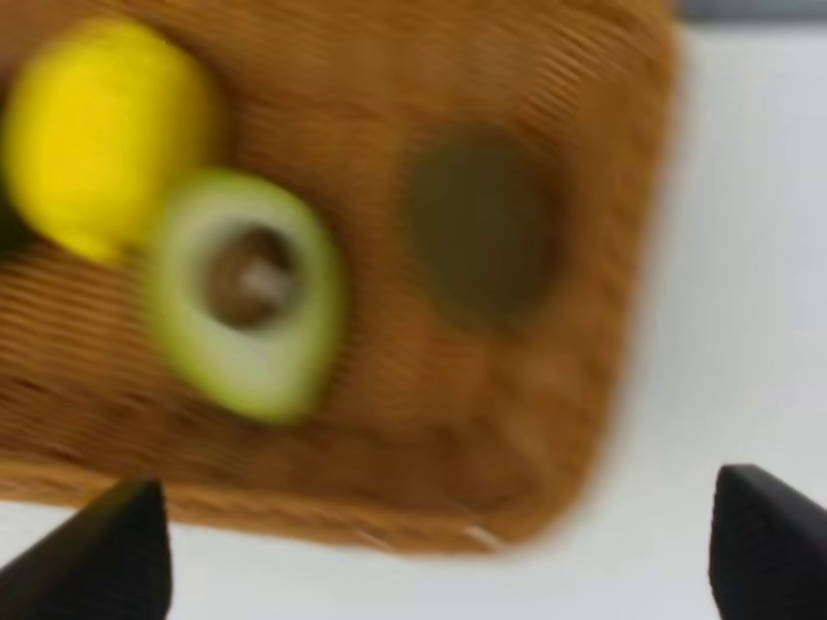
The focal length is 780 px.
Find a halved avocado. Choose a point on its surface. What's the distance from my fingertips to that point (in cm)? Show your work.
Where the fingertips would meet: pixel (441, 515), depth: about 12.0 cm
Halved avocado: pixel (246, 280), depth: about 26.6 cm
Ahead = object depth - fingertip depth = 26.6 - 12.0 = 14.6 cm
Right of the fingertips: about -6.1 cm
Down from the fingertips: about -4.3 cm
Total distance = sqrt(ahead^2 + right^2 + down^2) = sqrt(14.6^2 + (-6.1)^2 + (-4.3)^2) = 16.4 cm
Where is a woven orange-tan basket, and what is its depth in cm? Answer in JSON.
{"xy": [452, 438], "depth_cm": 28.5}
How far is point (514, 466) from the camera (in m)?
0.261
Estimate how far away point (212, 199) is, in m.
0.268
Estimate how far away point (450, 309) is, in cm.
28.6
